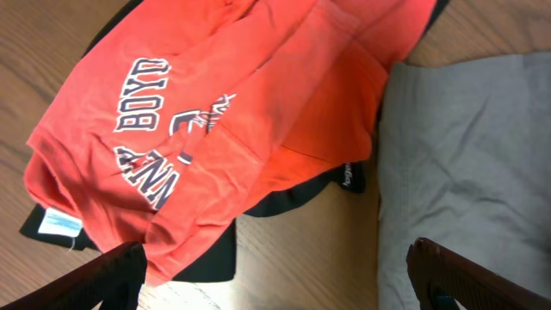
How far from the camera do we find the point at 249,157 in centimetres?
27.9

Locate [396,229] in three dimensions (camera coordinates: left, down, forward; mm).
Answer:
(-135, 84, 318)

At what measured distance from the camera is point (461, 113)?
0.335 meters

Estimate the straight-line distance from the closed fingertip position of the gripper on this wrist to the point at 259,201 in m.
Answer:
0.191

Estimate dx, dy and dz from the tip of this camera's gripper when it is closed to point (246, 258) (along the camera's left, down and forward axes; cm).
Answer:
(3.3, 7.9, 21.0)

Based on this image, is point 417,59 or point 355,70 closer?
point 355,70

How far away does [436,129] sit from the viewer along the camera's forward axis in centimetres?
33.1

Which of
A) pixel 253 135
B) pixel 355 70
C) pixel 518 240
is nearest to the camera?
pixel 253 135

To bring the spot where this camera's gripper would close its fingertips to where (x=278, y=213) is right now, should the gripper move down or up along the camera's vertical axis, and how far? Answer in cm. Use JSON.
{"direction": "down", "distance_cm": 3.0}

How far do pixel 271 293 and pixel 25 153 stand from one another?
306 mm

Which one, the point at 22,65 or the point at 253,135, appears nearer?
the point at 253,135

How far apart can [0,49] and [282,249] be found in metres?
0.379

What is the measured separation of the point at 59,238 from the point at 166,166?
0.124 metres

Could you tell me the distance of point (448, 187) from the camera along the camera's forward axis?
0.326 m

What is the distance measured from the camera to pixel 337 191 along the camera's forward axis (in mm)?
317

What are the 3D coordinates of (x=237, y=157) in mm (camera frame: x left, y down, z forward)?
(40, 2, 278)

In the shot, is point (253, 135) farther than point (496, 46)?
No

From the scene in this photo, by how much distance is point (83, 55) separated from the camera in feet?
0.969

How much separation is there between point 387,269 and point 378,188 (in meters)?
0.092

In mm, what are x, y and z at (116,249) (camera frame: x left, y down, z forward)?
(48, 28, 82)

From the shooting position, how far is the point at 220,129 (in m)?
0.280

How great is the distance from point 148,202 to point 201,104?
0.375ft

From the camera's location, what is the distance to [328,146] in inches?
11.34

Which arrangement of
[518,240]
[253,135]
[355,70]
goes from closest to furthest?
[253,135]
[355,70]
[518,240]

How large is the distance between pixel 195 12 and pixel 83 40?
13.4cm

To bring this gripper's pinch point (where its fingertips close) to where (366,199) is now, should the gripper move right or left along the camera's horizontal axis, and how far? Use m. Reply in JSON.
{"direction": "right", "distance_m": 0.102}

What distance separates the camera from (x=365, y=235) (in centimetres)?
31.6
